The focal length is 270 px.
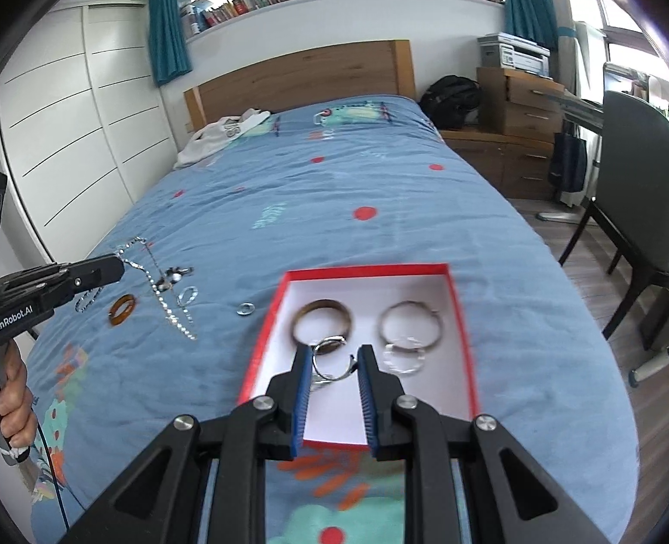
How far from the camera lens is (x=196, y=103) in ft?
4.674

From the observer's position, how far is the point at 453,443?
5.9 cm

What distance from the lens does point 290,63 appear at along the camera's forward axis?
4.185 ft

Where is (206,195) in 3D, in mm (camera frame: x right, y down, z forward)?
(-389, -236, 720)

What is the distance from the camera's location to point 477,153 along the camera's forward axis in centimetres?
126.1

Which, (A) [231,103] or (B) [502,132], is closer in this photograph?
(B) [502,132]

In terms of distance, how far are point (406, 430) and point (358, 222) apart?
417mm

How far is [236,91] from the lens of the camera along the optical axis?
1396mm

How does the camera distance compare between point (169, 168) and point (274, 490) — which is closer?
point (274, 490)

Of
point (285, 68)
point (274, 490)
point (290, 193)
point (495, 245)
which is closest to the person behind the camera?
point (274, 490)

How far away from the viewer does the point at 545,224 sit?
3.790ft

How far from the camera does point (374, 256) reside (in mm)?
377

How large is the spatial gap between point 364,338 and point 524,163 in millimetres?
1641

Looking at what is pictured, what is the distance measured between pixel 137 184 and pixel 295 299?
5.595 feet

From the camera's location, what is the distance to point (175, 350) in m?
0.302

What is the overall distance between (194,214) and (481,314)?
67.2 cm

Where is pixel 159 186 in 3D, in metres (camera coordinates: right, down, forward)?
(-0.882, -0.442, 1.072)
